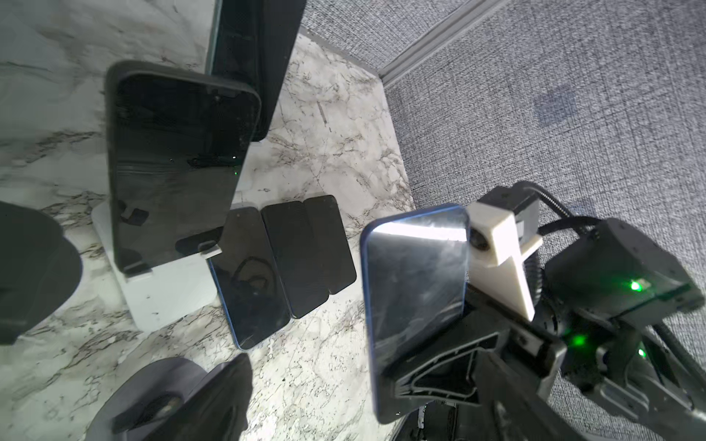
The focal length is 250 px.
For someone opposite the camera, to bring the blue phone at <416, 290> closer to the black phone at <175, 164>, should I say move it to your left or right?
right
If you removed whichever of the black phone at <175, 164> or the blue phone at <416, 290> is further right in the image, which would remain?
the black phone
